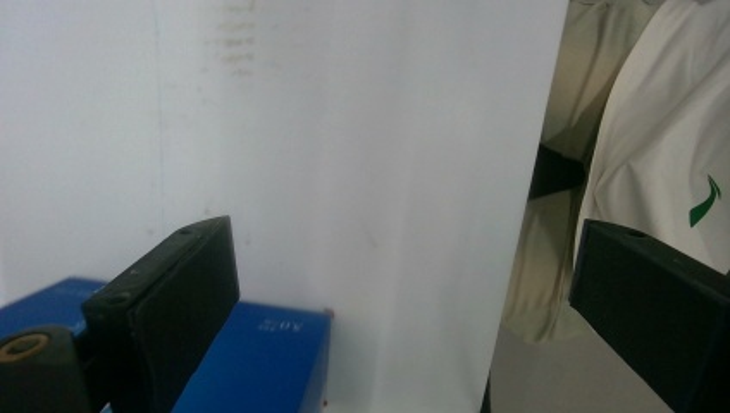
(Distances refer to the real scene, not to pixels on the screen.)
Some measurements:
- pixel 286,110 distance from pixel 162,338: 9.5 in
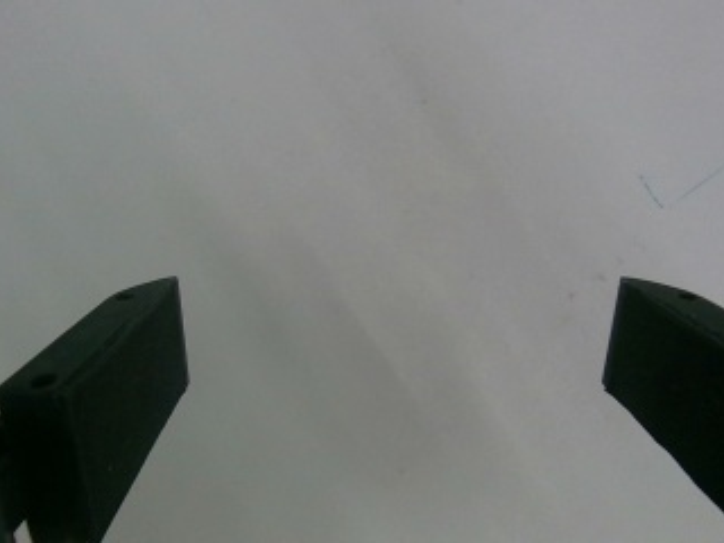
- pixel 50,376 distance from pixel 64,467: 0.4 in
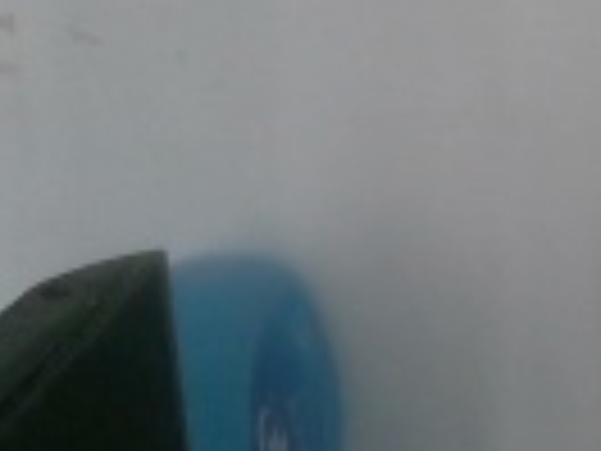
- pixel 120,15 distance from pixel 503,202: 4.3 in
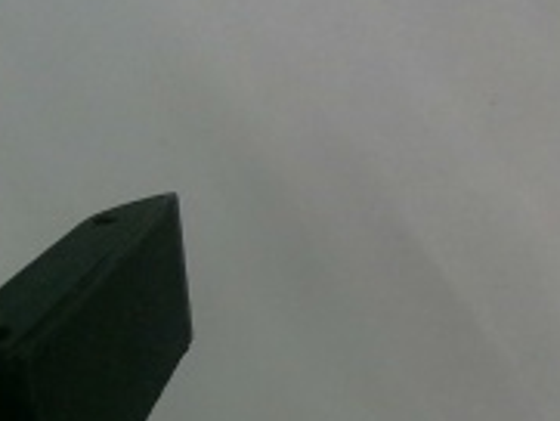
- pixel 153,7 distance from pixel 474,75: 3.7 in
